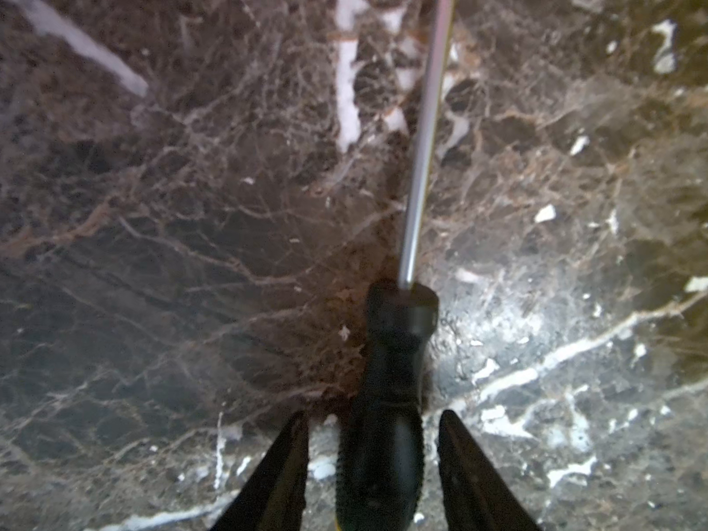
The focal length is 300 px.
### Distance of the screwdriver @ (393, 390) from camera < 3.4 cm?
no

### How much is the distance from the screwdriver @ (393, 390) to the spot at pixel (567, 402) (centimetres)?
approx 6.9 cm

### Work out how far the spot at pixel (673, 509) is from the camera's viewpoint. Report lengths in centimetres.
Estimated at 11.1 cm.

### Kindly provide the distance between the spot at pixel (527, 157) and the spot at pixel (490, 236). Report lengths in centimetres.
approx 2.3 cm

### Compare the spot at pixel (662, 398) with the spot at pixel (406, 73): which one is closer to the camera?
The spot at pixel (406, 73).

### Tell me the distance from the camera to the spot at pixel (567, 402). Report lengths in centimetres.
10.1 cm from the camera.

